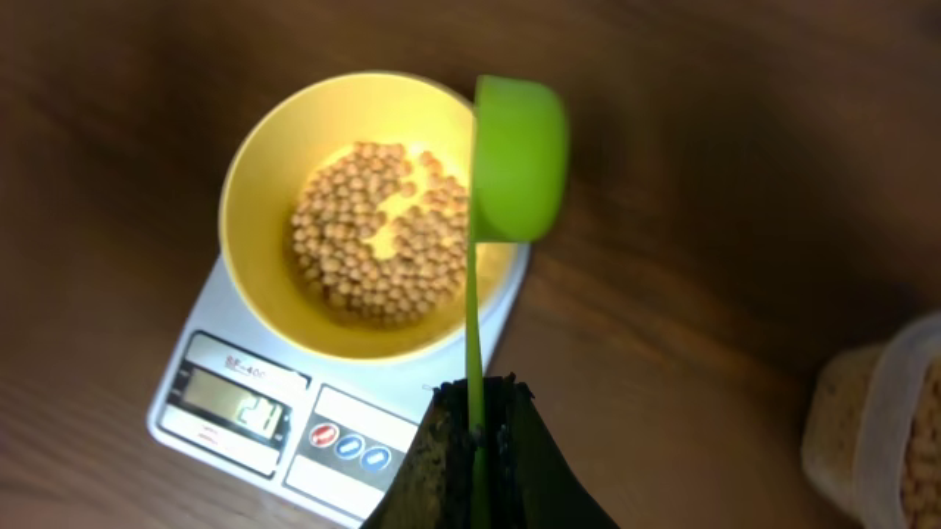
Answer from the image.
Prompt: If the robot shifts sideways to the camera's left, does it go away from or toward the display at [233, 403]?
Response: toward

Prompt: Scanning this image left to right, as in English, would you reach the display at [233, 403] before or after the centre?
Response: before

